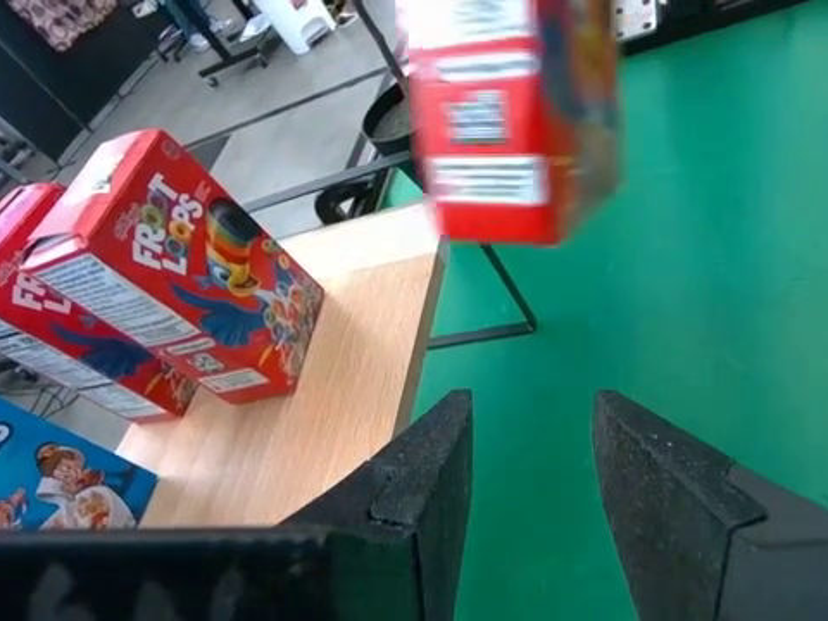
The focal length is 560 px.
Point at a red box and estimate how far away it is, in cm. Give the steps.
Position in the image: (150, 247)
Endpoints: (71, 187), (310, 341)
Apparent size = √((310 - 71)² + (341 - 187)²) = 284 px
Real size ≈ 12.7 cm
Depth = focal length × real size / apparent size = 560 × 12.7 / 284 = 25.0 cm
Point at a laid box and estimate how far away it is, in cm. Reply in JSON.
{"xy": [19, 476], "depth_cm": 23.6}
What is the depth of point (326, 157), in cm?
264.9
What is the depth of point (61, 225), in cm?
21.4
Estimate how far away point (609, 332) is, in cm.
40.7
